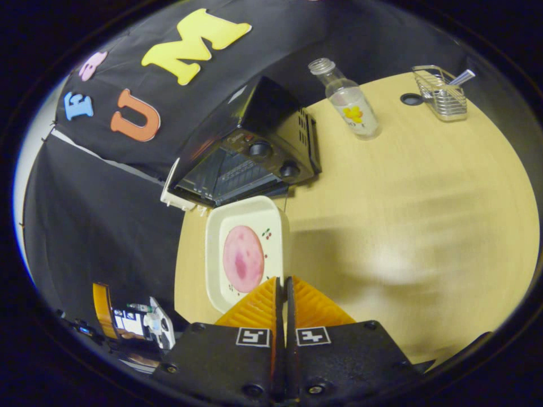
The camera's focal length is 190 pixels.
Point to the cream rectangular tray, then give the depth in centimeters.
(246, 251), 19.4 cm
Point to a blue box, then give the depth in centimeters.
This photo doesn't show any blue box.
